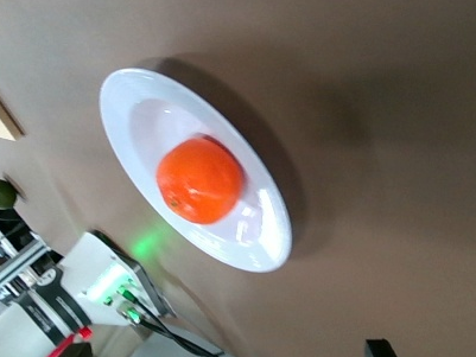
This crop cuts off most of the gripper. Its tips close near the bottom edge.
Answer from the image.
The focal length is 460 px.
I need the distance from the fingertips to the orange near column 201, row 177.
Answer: 0.215m in a straight line.
